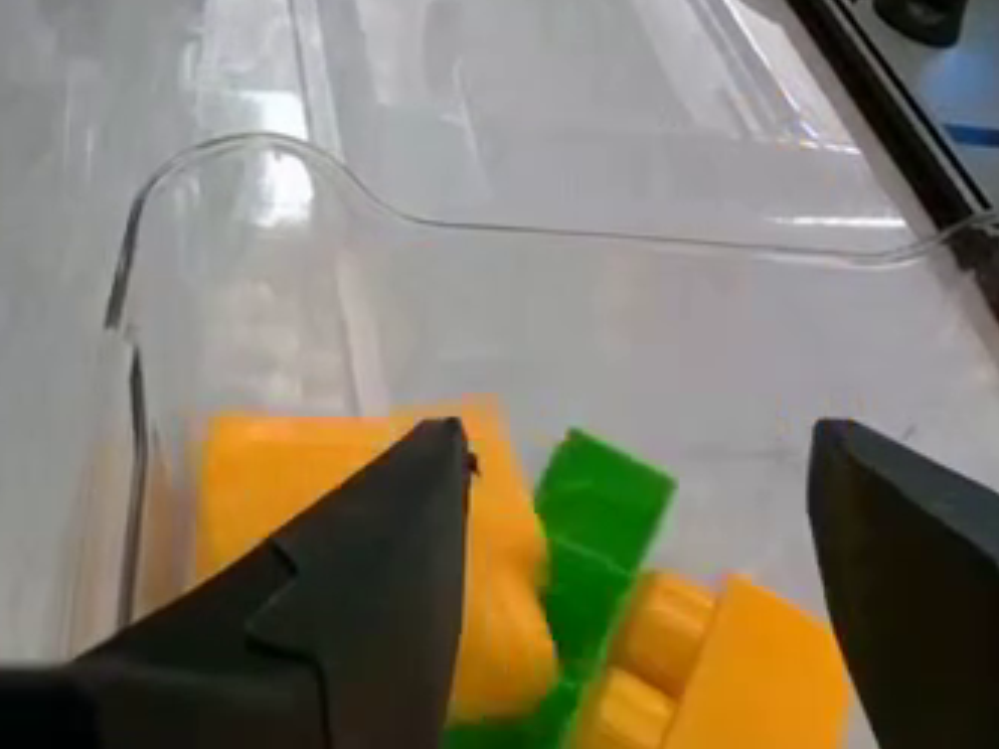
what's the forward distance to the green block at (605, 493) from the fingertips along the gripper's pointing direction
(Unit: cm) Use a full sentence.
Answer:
The remaining forward travel before the fingers are even with the green block at (605, 493) is 12.1 cm.
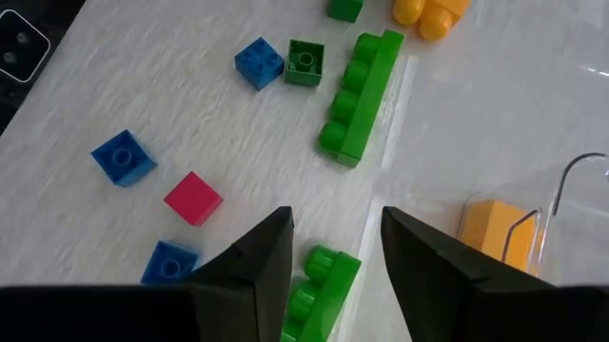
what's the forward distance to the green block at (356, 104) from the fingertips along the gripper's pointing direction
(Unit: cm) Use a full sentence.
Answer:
The remaining forward travel before the fingers are even with the green block at (356, 104) is 17.9 cm.
